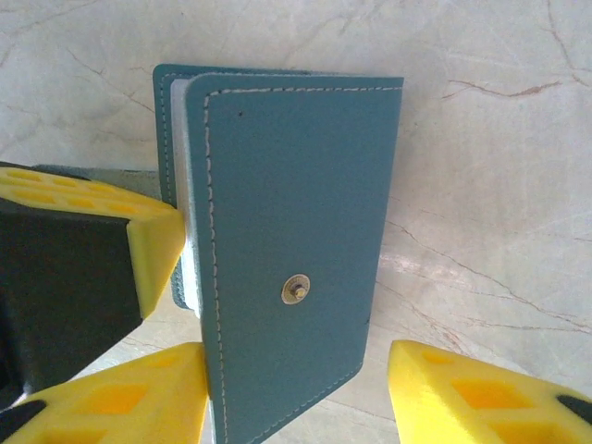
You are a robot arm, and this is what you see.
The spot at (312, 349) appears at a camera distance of 11 cm.
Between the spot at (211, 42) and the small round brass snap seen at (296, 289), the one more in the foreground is the small round brass snap seen at (296, 289).
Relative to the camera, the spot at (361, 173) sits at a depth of 10 cm.
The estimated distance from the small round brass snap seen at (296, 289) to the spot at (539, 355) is 10 cm.
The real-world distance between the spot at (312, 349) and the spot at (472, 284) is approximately 7 cm.
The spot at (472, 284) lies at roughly 13 cm from the camera.
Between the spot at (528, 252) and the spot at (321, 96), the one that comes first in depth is the spot at (321, 96).
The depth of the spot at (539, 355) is 13 cm.
